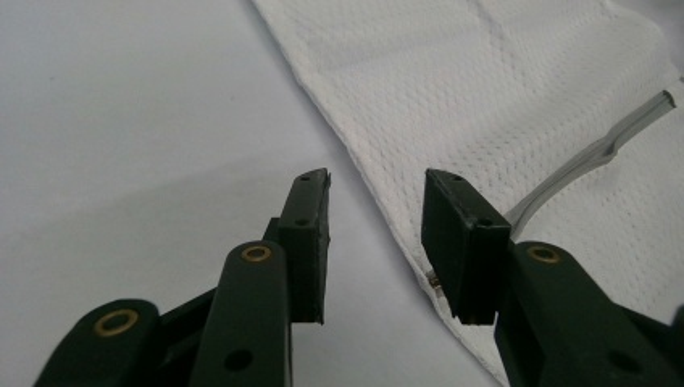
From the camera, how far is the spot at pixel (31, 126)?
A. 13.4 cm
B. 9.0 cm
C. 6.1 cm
A.

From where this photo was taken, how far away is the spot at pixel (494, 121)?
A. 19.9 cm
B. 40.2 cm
A.

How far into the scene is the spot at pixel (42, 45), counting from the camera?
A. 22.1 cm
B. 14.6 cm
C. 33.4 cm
B.

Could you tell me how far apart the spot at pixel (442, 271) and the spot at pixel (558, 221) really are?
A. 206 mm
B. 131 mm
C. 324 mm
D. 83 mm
B.

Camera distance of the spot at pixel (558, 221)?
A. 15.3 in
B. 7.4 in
B.

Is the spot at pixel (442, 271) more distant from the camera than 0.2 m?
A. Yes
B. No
B.

